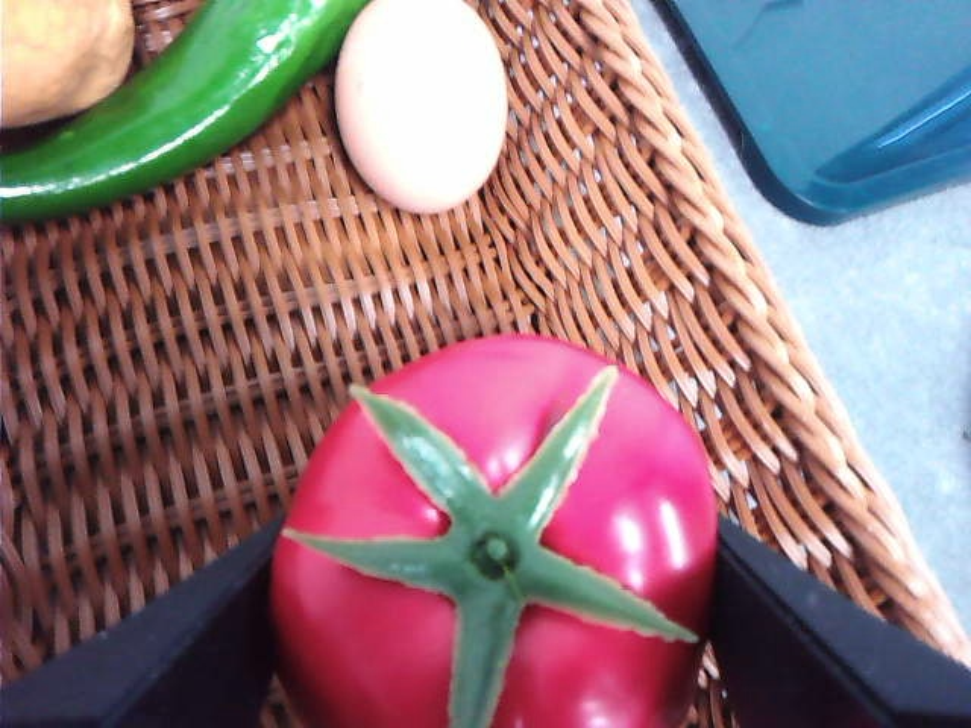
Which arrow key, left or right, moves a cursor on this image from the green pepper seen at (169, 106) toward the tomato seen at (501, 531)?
Right.

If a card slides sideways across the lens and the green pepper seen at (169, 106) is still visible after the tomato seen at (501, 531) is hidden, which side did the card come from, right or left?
Right.

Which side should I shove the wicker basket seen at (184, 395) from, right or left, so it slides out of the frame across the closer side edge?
Right.

